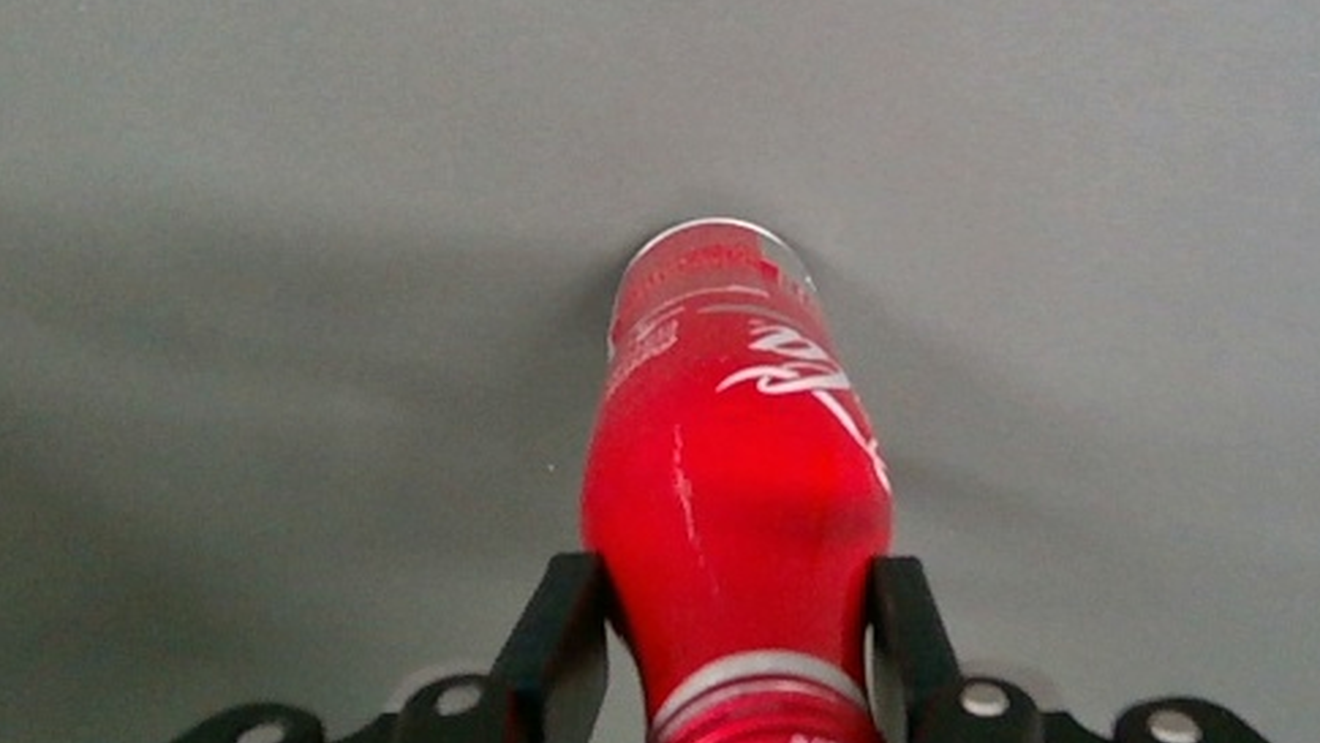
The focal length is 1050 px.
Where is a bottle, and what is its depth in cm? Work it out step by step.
Pixel: (738, 507)
Endpoints: (605, 560), (869, 560)
Size in pixels = 869 - 605 = 264 px
Actual size ~ 3.7 cm
Distance from the camera = focal length * actual size / size in pixels = 1050 * 3.7 / 264 = 14.7 cm
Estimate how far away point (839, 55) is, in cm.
26.9
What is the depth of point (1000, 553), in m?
0.308
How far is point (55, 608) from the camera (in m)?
0.298
